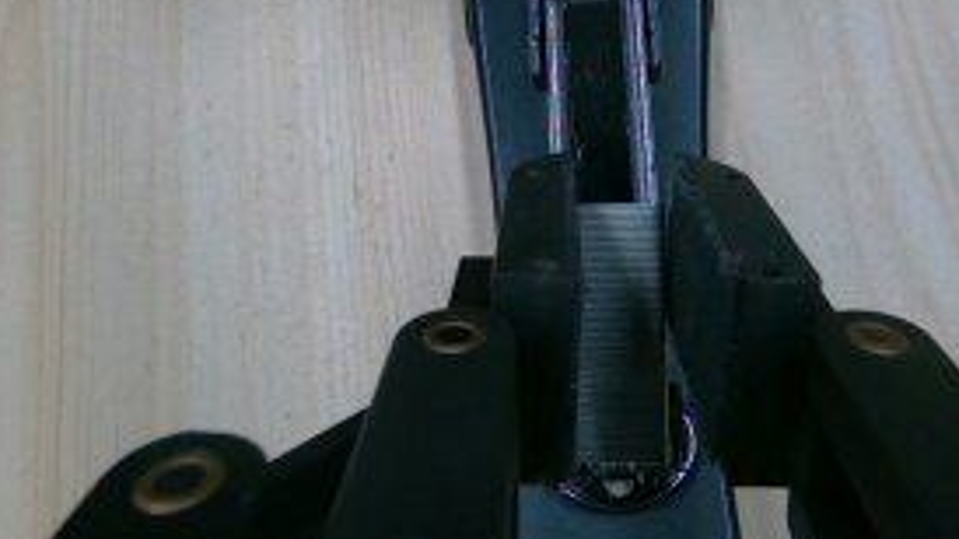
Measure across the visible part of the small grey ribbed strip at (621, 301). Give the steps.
True size ≈ 3.4 cm
Opposite edges: (621, 204), (621, 463)
Size in pixels = 463 - 204 = 259 px
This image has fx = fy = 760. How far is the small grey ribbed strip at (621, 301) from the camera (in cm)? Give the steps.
Distance = focal length · true size / size in pixels = 760 · 3.4 / 259 = 10.0 cm
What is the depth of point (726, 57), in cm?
16.9
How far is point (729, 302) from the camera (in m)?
0.075
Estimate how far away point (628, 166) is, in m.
0.116
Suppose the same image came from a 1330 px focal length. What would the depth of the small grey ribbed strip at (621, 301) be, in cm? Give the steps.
Distance = focal length · true size / size in pixels = 1330 · 3.4 / 259 = 17.5 cm
